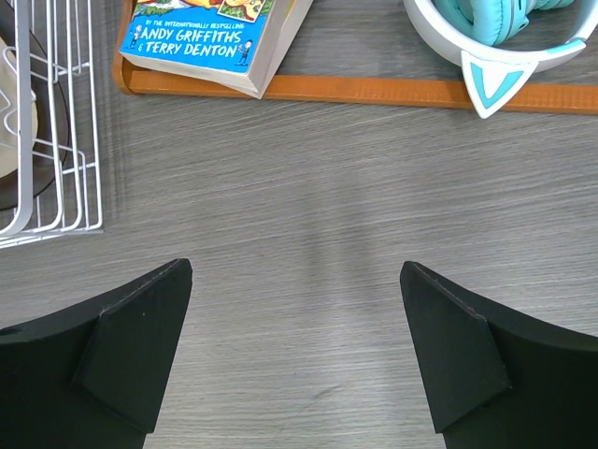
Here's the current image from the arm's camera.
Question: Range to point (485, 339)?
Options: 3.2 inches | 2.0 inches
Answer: 3.2 inches

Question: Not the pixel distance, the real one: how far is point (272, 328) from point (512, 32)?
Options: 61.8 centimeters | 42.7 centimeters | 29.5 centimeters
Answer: 29.5 centimeters

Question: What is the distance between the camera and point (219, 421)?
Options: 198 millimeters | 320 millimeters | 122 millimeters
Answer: 320 millimeters

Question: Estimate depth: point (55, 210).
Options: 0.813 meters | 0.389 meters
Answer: 0.389 meters

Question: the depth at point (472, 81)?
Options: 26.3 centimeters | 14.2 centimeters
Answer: 26.3 centimeters

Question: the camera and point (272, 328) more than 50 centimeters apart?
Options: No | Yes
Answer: No

